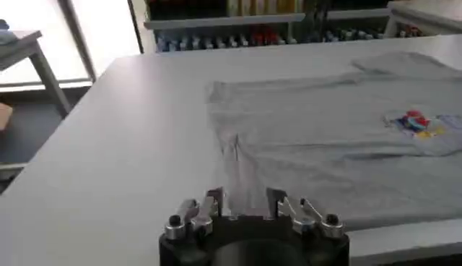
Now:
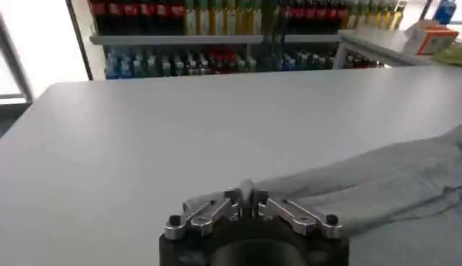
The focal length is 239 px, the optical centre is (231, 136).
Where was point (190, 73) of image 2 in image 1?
hidden
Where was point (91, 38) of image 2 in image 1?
[144, 23]
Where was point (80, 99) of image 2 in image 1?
[139, 67]
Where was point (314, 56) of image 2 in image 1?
[360, 32]
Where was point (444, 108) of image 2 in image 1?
out of view
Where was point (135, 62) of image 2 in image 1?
[181, 44]
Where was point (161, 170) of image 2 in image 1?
[202, 115]
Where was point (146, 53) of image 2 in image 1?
[191, 36]
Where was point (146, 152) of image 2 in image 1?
[191, 103]
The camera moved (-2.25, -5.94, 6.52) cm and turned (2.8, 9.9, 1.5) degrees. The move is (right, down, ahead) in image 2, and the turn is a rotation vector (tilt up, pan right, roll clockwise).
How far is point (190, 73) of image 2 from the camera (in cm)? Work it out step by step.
In image 1: hidden, so can't triangulate
Estimated depth: about 135.1 cm
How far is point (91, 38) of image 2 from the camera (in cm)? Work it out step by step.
In image 1: (144, 23)
Lens distortion: small
Corrected for the turn = (144, 23) rotated by (-2.8, -9.9, -1.5) degrees = (93, 31)
Disparity in y = 31 - 38 = -7 px, too small to triangulate
Estimated depth: about 113.5 cm
